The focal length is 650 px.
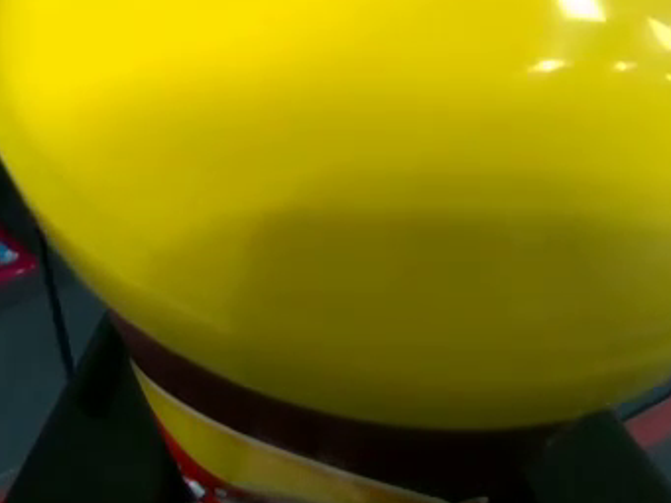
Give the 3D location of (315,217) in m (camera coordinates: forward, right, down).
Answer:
(0.050, -0.002, -0.003)

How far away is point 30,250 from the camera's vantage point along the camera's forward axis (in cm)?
47.6

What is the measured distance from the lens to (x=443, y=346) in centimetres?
4.8

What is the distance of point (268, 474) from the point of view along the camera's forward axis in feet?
0.214

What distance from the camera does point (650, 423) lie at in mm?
790

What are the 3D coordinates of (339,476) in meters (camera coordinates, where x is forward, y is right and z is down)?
(0.063, 0.000, 0.022)

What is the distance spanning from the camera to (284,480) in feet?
0.215

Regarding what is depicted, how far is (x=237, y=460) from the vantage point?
0.065 m

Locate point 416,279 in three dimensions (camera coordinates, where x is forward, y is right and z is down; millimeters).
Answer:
(49, 6, 2)

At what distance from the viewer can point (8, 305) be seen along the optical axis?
1.467 feet

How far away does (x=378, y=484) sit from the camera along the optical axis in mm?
64

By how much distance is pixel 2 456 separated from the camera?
0.359 meters
